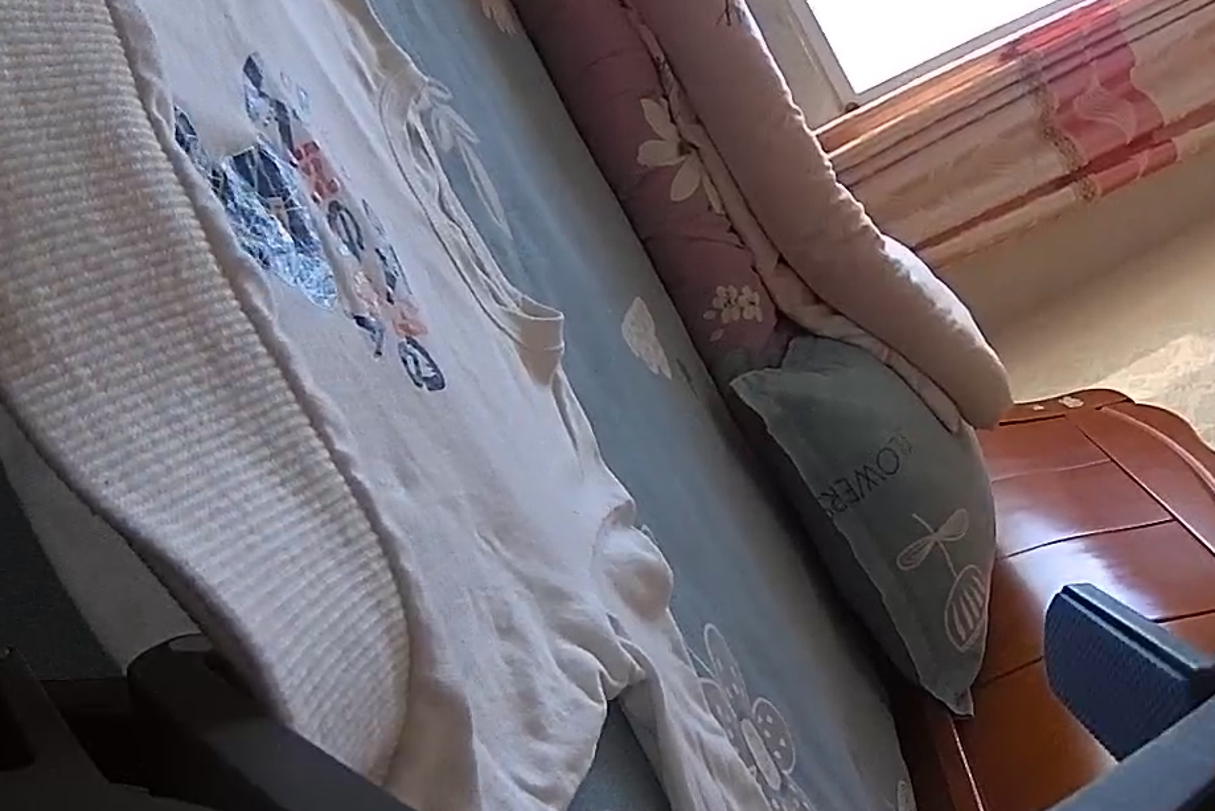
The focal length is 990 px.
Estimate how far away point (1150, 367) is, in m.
2.062
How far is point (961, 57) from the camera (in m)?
2.688
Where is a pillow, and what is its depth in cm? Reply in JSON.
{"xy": [895, 499], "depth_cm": 101.1}
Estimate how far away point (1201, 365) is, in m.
1.930
